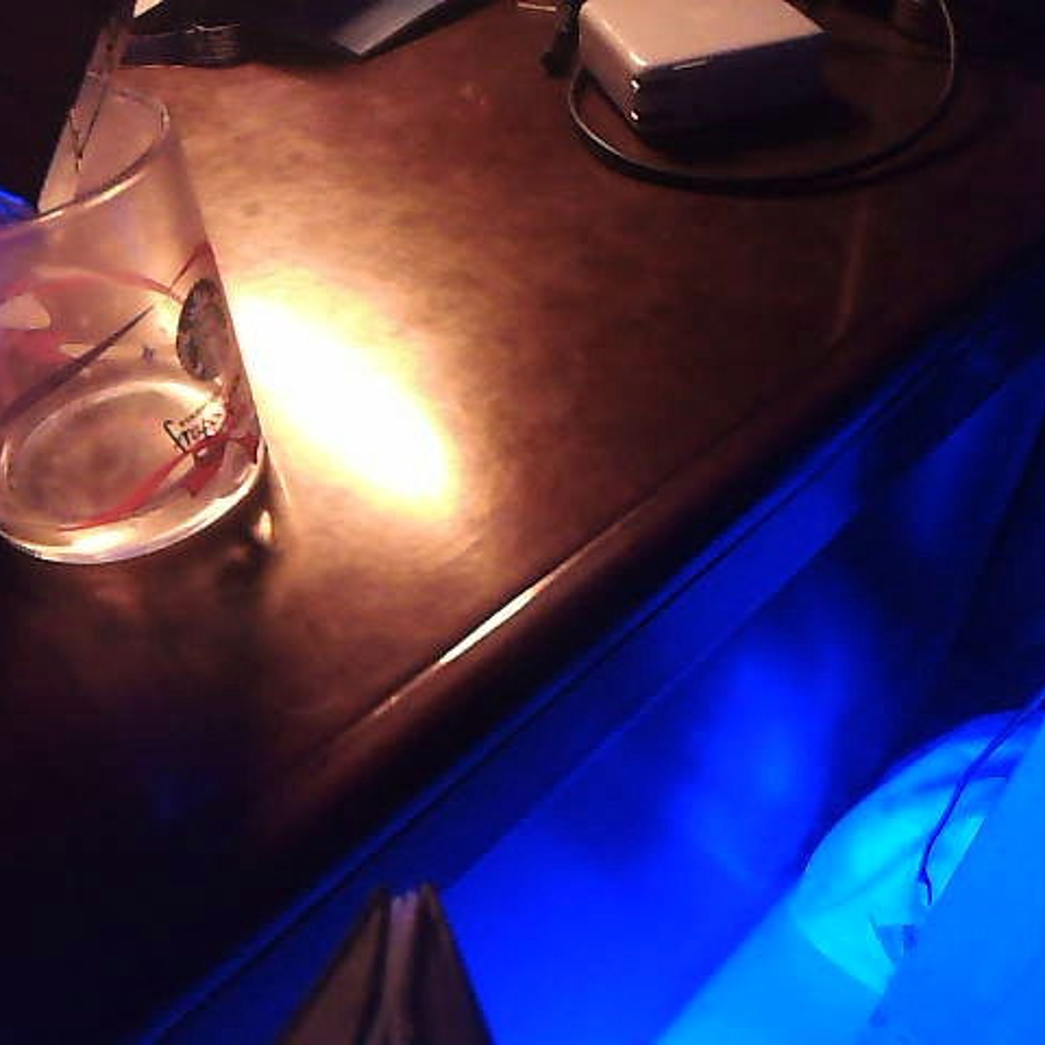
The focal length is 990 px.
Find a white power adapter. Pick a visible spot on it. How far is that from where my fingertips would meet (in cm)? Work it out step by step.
Where the fingertips would meet: at (403, 904), depth ≈ 9.6 cm
White power adapter: at (680, 64), depth ≈ 37.9 cm
Ahead = object depth - fingertip depth = 37.9 - 9.6 = 28.3 cm
Right of the fingertips ≈ 7.9 cm
Down from the fingertips ≈ -21.0 cm
Total distance = √(ahead² + right² + down²) = √(28.3² + 7.9² + (-21.0)²) = 36.1 cm
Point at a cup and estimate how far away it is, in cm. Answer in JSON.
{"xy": [59, 342], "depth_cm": 20.6}
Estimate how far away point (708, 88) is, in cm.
38.6
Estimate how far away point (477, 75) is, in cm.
45.6
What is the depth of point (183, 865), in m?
0.192
